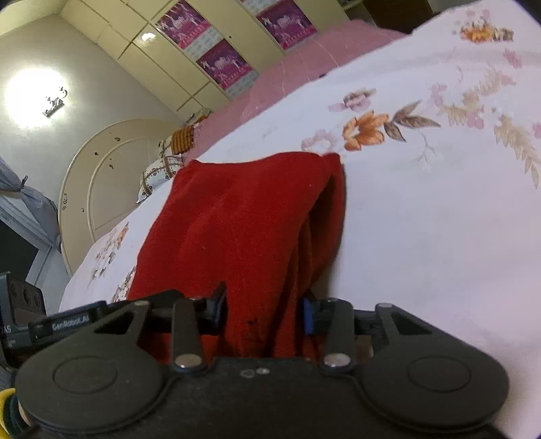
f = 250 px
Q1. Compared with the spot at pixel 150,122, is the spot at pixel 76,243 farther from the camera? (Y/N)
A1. N

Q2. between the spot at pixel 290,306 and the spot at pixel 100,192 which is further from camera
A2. spot at pixel 100,192

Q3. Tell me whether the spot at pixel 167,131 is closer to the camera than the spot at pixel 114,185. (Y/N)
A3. N

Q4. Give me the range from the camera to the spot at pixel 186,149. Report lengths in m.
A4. 1.8

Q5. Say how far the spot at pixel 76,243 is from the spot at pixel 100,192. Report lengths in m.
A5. 0.4

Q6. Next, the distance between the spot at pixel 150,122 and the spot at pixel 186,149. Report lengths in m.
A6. 0.6

